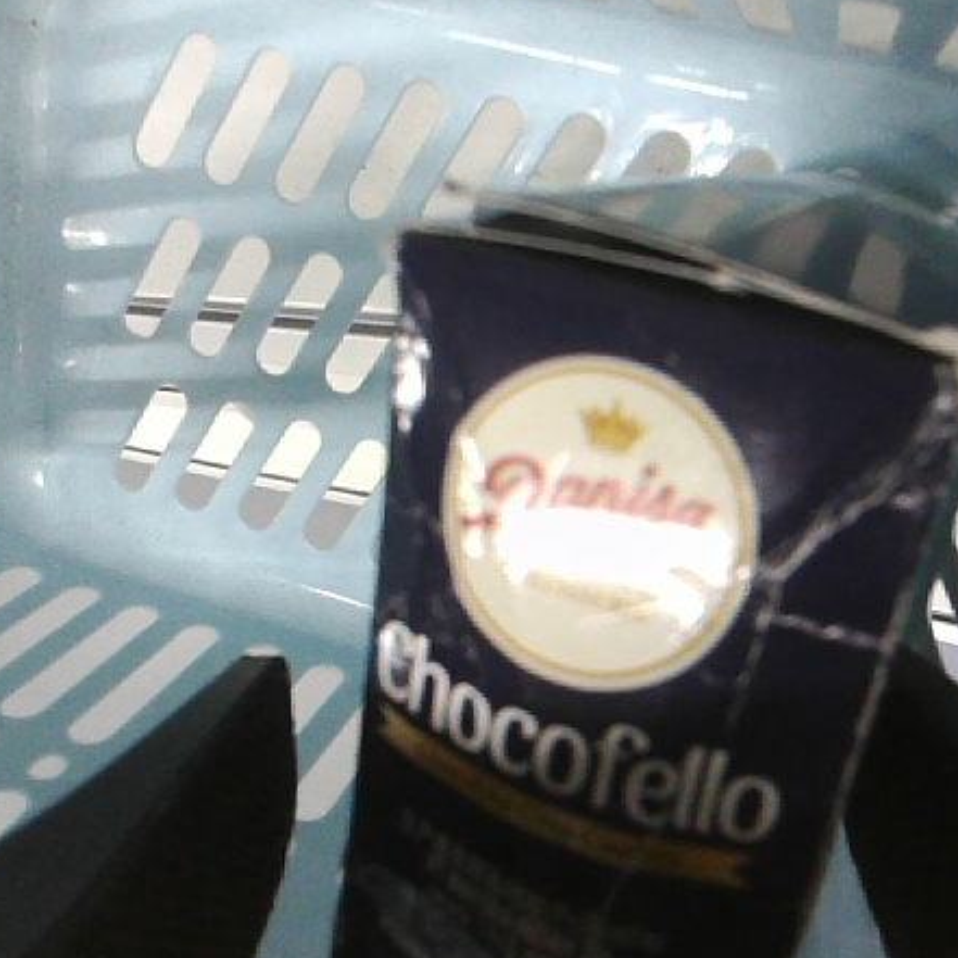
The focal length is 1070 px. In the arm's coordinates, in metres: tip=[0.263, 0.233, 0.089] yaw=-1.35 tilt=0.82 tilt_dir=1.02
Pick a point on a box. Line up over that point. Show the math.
Box: at (628, 628)
Going straight down, the gripper lands at: (562, 729)
Gap right in the image ~ 0.029 m
Gap up in the image ~ 0.011 m
Image right, in the arm's axes = (cos(yaw), sin(yaw)) = (cos(-1.35), sin(-1.35)) = (0.219, -0.976)
Image up, in the arm's axes = (-sin(yaw), cos(yaw)) = (0.976, 0.219)
Move = gap right * image right + gap up * image up = 0.029 * (0.219, -0.976) + 0.011 * (0.976, 0.219) = (0.017, -0.026) m
Goal = tip + move = (0.263, 0.233) + (0.017, -0.026) = (0.280, 0.207) m
Distance to move = sqrt(0.017**2 + (-0.026)**2) = 0.031 m
Lined up already (within 0.02 m)? 0.031 >= 0.02, so no
